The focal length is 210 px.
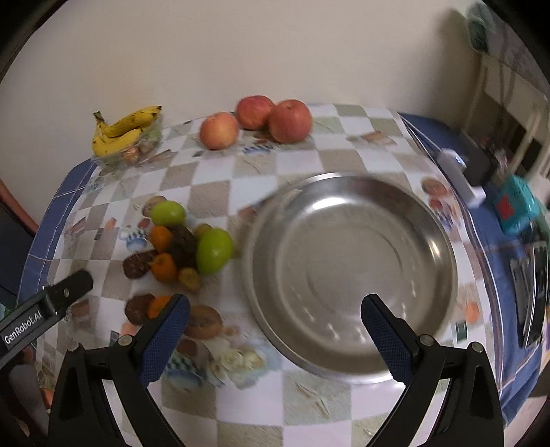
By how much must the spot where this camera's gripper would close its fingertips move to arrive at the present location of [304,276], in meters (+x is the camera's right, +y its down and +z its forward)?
(0.031, 0.005, 0.085)

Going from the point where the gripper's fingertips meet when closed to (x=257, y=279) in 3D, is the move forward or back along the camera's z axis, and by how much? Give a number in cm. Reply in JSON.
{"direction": "forward", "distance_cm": 6.3}

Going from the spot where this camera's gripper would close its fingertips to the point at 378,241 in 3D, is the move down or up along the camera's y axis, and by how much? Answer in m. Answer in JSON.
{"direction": "up", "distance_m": 0.031}

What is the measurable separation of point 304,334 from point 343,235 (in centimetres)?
11.8

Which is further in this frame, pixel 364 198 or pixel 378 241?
pixel 364 198

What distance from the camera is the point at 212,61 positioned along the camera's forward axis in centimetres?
31.4

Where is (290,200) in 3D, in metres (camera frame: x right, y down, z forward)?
(0.019, -0.040, 0.236)

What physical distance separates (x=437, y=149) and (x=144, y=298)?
538 mm

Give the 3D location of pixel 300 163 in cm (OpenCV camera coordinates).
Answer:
(3.9, -10.6, 29.3)

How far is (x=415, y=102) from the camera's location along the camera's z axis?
35.8 cm

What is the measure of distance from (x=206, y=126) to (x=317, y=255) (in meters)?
0.27

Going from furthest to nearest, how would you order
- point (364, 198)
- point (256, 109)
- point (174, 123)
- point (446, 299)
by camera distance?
point (174, 123) → point (256, 109) → point (364, 198) → point (446, 299)

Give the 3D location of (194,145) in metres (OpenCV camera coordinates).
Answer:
(-0.157, -0.178, 0.368)

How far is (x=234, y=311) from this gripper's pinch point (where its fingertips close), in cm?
9.3

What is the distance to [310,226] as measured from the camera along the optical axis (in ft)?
0.79

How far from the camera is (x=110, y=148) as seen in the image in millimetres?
329

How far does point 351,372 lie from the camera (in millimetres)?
137

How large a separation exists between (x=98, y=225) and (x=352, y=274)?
41.8cm

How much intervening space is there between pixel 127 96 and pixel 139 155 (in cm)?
18.3

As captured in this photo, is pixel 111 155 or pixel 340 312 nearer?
pixel 340 312

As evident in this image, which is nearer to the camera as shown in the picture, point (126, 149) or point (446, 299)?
point (446, 299)

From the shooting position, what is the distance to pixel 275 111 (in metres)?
0.30

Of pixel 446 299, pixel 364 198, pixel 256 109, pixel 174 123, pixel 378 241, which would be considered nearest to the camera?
pixel 446 299

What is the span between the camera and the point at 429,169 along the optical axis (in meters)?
0.26

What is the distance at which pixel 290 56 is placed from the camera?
12.33 inches

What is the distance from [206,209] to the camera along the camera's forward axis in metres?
0.27

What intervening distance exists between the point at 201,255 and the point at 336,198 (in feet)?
0.56
